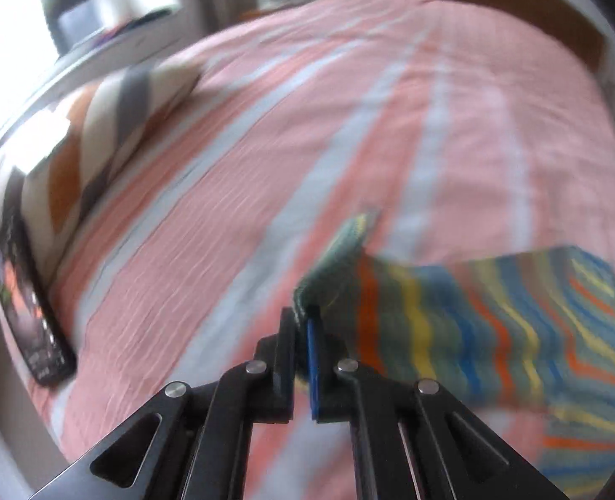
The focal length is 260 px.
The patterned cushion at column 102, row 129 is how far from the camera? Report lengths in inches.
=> I'd say 7.8 inches.
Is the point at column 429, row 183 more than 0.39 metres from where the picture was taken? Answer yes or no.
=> no
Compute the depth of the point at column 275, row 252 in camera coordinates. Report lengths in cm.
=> I'd say 17.3 centimetres.
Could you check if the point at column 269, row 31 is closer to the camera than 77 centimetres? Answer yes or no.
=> yes
